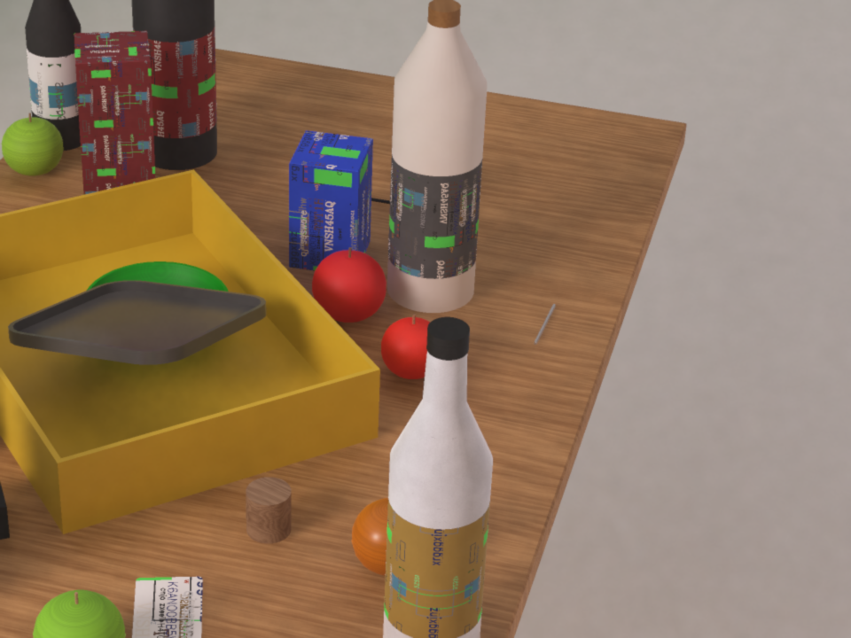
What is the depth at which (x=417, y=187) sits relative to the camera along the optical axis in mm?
1871

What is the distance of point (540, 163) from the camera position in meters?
2.211

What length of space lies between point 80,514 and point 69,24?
2.258 feet

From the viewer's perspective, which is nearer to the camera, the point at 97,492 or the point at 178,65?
the point at 97,492

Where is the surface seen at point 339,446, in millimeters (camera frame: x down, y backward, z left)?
(114, -1752, 76)

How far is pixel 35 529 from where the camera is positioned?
164.5cm

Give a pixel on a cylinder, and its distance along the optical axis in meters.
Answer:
(269, 509), 1.621 meters

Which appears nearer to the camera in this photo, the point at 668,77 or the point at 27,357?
the point at 27,357

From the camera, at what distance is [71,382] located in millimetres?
1817

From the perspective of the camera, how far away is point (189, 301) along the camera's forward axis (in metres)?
1.857

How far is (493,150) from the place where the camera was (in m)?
2.233

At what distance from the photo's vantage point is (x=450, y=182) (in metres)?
1.866

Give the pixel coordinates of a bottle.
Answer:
(436, 168)

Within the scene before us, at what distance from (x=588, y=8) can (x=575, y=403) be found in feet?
8.909

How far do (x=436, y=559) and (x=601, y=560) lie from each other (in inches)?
55.41

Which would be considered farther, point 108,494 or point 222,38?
point 222,38

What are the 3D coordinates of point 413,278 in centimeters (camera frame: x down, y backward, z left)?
(-4.0, -192.8, 1.2)

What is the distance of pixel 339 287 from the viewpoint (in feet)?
6.177

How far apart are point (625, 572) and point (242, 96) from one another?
3.075 feet
